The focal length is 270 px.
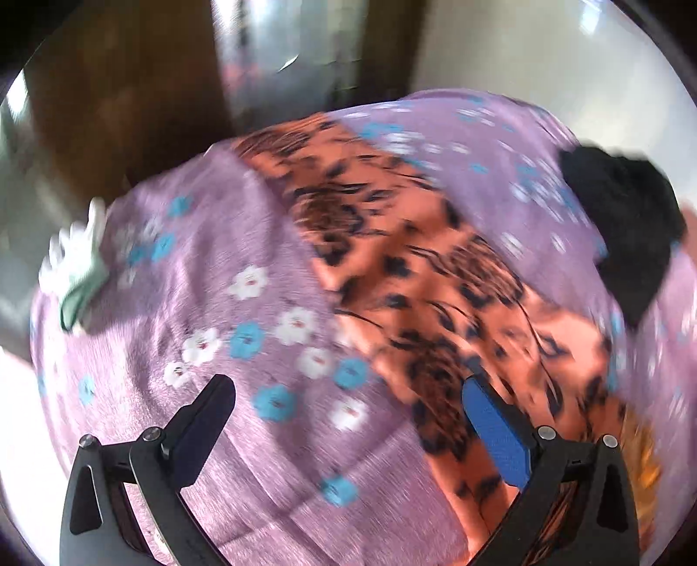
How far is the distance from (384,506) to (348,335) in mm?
114

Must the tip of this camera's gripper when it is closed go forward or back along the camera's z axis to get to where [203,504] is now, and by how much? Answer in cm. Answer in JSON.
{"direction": "back", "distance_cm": 2.3}

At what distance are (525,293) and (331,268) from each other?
0.166m

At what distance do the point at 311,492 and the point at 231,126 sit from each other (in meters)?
0.701

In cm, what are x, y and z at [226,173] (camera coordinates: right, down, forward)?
(-12.1, -12.6, 22.7)

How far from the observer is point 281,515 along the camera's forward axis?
0.114 metres

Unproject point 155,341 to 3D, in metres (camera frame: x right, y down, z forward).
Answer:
(-0.133, 0.029, 0.148)

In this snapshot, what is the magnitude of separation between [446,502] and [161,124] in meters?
0.729

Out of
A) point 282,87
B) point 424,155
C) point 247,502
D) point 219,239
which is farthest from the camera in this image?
point 282,87

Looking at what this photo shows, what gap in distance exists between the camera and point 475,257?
21.0cm

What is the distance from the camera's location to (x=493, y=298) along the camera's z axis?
0.627 feet

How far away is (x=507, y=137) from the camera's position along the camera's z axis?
1.056 feet

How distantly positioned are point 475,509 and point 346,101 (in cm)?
89.2

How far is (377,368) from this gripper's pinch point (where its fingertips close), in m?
0.032

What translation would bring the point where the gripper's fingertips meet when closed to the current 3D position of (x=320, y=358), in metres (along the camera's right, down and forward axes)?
(-0.016, 0.002, 0.032)

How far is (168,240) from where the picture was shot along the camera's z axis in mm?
186

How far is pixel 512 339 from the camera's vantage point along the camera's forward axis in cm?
17.1

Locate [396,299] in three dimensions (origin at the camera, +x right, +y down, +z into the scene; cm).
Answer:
(3.3, 0.0, 17.8)

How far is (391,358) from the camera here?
0.503ft

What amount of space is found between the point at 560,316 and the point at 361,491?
0.653ft

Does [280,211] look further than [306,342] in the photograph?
Yes

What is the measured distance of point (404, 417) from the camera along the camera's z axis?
0.152 metres

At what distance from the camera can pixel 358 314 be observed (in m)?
0.170

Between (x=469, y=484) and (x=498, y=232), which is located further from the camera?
(x=498, y=232)

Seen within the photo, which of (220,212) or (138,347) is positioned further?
(220,212)

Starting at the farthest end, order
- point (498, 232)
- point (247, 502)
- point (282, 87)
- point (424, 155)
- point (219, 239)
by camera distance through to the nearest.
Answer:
point (282, 87), point (424, 155), point (498, 232), point (219, 239), point (247, 502)

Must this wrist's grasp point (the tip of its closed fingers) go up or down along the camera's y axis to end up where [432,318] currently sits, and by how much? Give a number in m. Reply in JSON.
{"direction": "up", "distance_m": 0.022}
